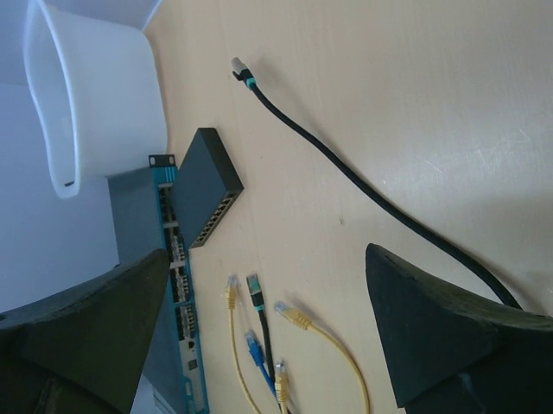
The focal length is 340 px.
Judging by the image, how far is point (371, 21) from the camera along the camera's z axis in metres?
0.256

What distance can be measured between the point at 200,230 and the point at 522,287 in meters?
0.370

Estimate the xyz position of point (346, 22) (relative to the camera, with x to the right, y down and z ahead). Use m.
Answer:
(0.055, -0.151, 0.274)

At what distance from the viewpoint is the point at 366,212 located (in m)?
0.283

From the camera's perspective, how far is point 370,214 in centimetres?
28.0

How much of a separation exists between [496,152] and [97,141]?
1.541ft

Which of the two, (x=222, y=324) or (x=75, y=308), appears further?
(x=222, y=324)

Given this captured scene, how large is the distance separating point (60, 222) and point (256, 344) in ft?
1.923

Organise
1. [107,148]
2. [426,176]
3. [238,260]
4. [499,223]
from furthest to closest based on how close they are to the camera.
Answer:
[107,148] > [238,260] > [426,176] > [499,223]

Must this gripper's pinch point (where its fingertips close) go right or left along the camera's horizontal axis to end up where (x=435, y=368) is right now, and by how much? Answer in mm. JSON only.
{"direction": "right", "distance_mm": 44}

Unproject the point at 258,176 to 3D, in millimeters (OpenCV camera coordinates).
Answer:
(-22, -38, 393)

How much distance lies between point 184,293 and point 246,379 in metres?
0.173

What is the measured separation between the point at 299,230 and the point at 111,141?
0.317 metres

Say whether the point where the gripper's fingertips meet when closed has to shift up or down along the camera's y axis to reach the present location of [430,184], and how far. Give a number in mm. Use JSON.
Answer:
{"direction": "up", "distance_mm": 37}

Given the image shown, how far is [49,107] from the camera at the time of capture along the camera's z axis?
698mm

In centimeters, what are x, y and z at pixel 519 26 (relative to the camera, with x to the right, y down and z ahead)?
(13.3, -10.1, 18.7)

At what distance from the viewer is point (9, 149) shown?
2.346 ft

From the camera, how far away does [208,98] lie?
0.456 m

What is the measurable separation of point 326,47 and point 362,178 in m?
0.119

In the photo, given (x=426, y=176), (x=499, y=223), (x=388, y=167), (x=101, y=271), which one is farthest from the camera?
(x=101, y=271)

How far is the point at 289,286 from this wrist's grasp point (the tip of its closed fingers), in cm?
23.6

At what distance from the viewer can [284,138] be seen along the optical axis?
1.147 ft

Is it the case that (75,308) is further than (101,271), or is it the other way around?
(101,271)

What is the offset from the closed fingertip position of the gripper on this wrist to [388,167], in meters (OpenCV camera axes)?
(0.090, -0.051, 0.113)

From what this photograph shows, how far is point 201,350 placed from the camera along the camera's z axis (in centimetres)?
58.6

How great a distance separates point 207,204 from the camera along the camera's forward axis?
44.3 cm

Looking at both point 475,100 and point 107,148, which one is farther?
point 107,148
